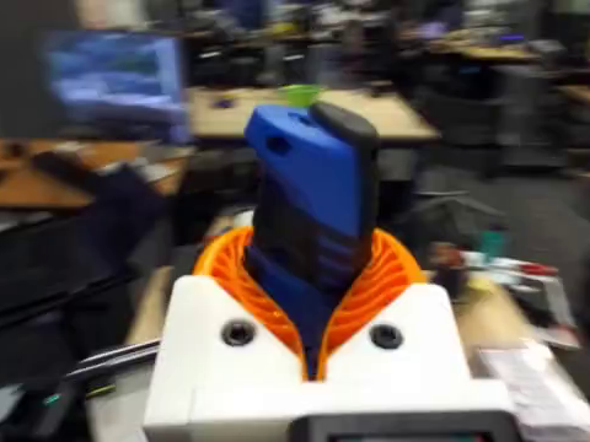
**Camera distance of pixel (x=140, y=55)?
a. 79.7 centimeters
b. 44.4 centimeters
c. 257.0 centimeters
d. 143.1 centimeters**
d

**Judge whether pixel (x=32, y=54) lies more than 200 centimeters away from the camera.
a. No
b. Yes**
b

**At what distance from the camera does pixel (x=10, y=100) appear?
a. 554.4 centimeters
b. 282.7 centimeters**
b

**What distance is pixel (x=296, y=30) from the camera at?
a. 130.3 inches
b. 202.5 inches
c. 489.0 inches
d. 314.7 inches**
b

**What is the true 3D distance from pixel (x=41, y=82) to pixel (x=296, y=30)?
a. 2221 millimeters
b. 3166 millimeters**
b

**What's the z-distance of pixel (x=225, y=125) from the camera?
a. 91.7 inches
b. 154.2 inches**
a

